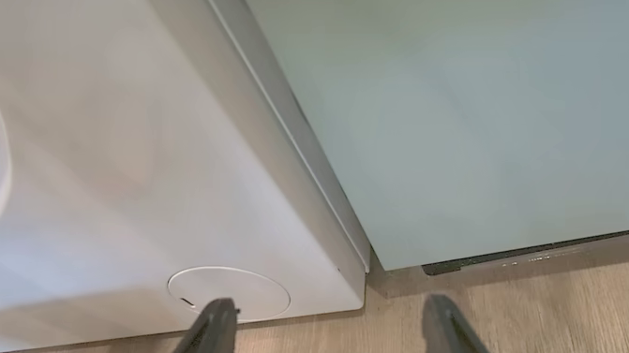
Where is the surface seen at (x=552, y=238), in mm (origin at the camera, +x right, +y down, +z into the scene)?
(170, 44, 322)

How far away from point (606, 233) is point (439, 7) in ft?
0.719

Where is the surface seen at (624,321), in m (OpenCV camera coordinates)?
(0.253, 0.118, 0.356)

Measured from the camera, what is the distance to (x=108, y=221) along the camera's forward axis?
328 millimetres

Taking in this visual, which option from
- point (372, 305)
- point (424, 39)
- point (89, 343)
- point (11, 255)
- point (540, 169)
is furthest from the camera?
point (89, 343)

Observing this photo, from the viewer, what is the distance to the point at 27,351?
1.936ft

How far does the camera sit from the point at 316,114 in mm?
246

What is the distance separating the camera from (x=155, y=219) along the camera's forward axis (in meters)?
0.322

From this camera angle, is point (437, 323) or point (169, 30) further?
point (169, 30)

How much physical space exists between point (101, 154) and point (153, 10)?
0.104 meters

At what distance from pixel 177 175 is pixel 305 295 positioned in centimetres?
17.7

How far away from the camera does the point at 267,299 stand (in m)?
0.412

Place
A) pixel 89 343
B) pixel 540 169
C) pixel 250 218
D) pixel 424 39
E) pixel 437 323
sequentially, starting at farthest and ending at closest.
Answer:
pixel 89 343, pixel 250 218, pixel 540 169, pixel 424 39, pixel 437 323

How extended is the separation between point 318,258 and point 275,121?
0.423ft

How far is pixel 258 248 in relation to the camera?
34.3 centimetres

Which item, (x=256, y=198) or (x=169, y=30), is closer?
(x=169, y=30)

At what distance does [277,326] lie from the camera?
47.5 cm

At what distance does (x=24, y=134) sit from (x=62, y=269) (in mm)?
171

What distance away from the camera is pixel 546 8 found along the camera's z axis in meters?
0.198

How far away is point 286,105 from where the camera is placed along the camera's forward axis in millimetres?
253

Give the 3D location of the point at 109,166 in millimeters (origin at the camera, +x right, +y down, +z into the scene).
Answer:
(-123, -6, 280)

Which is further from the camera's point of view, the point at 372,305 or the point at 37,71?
the point at 372,305

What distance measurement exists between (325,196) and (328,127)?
0.074 m
